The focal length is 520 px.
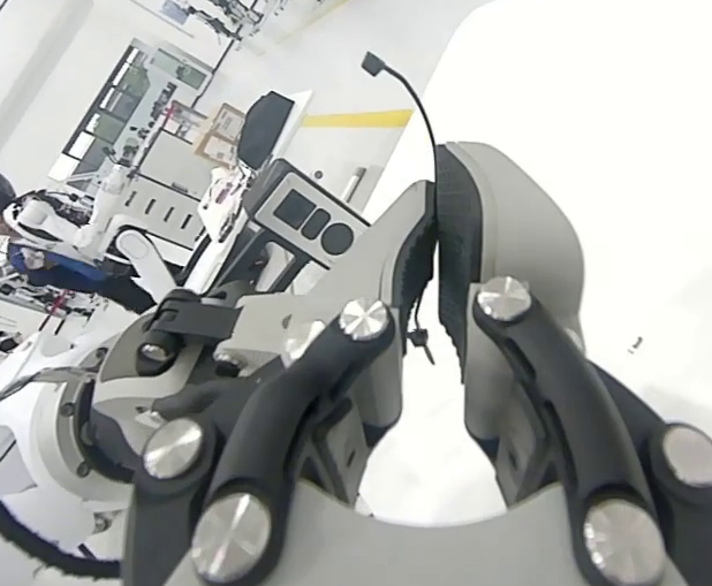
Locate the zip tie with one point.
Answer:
[426,122]

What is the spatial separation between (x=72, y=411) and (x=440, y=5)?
286.7 cm

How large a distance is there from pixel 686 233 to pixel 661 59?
0.535 feet

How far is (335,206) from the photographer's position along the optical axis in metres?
0.278

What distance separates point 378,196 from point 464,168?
0.602 metres

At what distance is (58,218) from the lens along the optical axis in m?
2.565

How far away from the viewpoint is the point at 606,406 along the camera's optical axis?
0.073m

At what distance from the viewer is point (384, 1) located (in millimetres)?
3347

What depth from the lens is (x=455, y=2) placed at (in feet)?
7.853

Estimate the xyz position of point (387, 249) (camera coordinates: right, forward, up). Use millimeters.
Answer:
(7, 105, 10)

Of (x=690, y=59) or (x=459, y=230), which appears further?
(x=690, y=59)

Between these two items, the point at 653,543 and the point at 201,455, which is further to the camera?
the point at 201,455

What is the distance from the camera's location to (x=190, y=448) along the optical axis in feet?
0.271

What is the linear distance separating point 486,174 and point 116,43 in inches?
273.79

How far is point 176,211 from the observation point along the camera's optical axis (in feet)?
10.767

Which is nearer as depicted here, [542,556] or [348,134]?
[542,556]

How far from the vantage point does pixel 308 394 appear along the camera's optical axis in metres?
0.083

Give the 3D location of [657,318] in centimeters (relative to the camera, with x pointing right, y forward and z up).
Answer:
(18.7, 30.5, -1.5)
